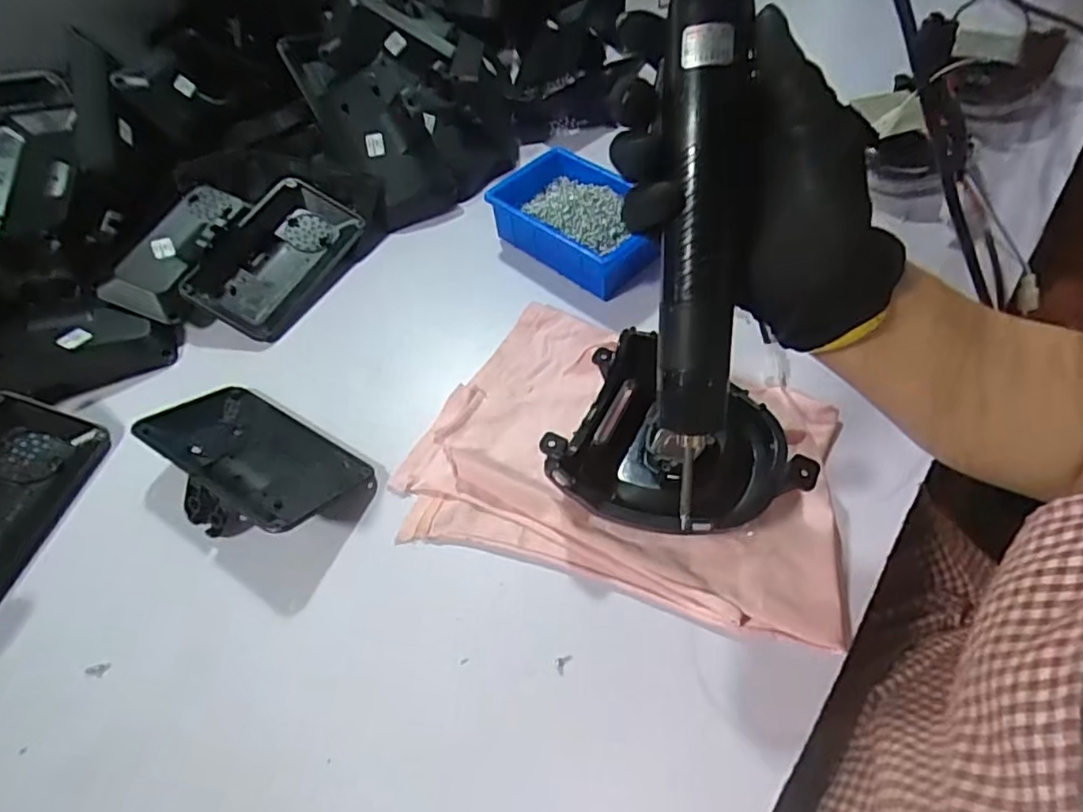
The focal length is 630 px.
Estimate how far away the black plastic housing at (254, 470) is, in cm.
43.9
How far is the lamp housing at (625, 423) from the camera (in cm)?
40.7
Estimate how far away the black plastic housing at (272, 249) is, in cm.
57.9
